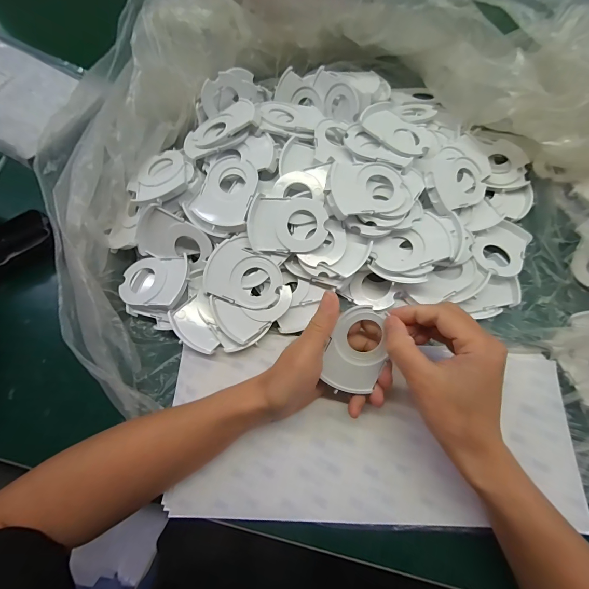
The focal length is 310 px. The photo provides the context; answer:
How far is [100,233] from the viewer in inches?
12.71

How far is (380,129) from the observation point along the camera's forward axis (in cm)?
32.3

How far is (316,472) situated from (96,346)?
0.24m

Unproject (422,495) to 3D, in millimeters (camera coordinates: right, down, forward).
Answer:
(110, 172, 257)

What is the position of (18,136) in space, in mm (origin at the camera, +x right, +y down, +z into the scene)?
(-359, -206, 415)

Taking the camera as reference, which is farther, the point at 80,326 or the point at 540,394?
the point at 80,326

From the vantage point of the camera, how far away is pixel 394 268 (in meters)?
0.30

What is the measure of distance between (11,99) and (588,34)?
673 millimetres

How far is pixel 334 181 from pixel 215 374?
22.4 cm

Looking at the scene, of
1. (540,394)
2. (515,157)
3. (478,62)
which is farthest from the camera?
(515,157)

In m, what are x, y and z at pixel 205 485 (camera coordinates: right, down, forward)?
(-0.078, 0.170, 0.275)

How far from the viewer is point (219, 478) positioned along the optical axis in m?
0.28

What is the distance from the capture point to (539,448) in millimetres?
258

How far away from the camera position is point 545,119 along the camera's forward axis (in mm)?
294

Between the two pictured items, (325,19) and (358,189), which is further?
(325,19)

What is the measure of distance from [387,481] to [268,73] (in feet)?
1.64

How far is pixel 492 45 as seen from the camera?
31.1 centimetres

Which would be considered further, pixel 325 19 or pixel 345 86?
pixel 325 19

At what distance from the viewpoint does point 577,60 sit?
265 millimetres

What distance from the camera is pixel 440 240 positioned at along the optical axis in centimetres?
29.3

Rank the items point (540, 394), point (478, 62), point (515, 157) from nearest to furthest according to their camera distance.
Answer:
point (540, 394) < point (478, 62) < point (515, 157)

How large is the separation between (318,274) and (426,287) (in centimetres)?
11.0

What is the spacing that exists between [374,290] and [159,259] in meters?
0.23
